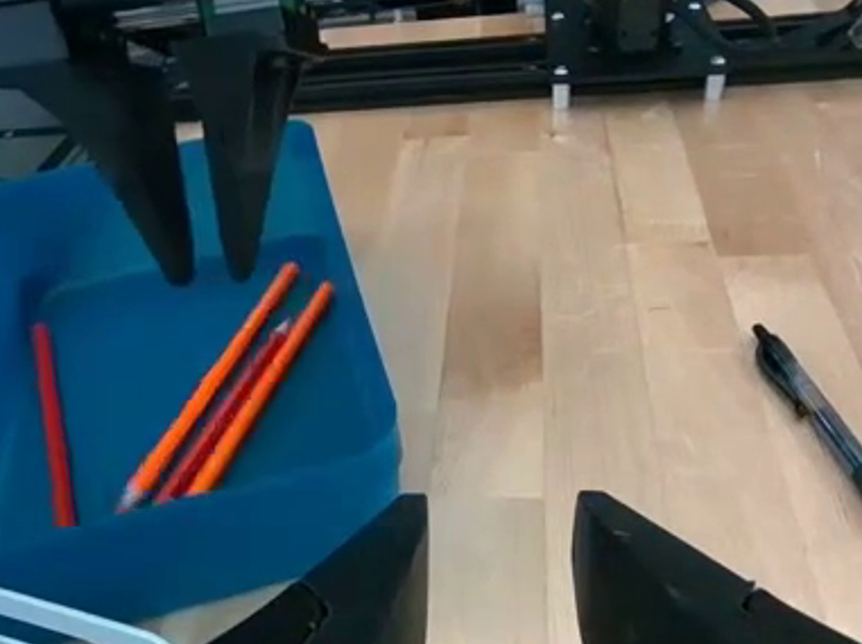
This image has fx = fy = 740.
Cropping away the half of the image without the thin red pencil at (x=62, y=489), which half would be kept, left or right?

Left

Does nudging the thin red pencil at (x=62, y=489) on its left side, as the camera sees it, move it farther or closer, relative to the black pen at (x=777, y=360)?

Closer

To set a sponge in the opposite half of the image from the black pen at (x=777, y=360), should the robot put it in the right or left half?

Left

